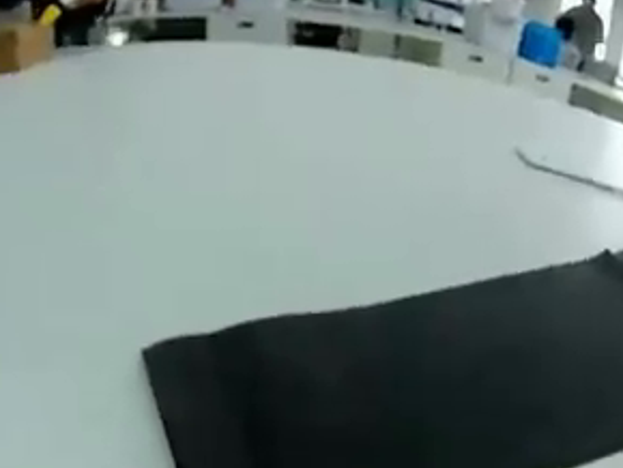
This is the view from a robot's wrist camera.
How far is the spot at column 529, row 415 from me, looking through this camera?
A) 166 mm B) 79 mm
A
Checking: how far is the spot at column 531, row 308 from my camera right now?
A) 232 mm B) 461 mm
A
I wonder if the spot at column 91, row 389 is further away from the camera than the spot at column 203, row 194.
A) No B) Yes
A
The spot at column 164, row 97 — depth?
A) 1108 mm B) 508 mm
B
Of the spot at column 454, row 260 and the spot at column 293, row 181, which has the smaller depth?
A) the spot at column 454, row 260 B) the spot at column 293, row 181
A
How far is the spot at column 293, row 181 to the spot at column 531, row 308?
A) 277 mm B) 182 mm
B
